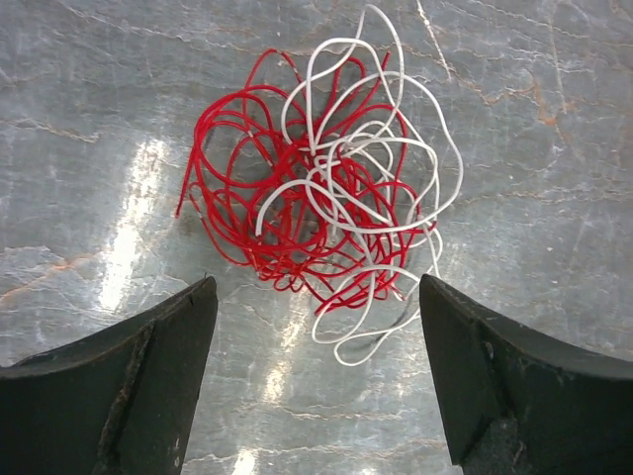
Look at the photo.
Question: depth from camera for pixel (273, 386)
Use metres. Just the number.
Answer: 0.235

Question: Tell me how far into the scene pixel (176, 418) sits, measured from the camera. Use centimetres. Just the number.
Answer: 10.8

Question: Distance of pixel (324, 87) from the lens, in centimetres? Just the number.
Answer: 21.2

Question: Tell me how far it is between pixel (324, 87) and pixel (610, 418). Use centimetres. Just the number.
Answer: 19.6

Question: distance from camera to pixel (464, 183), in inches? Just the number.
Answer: 9.6

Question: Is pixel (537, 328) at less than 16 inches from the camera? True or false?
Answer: True

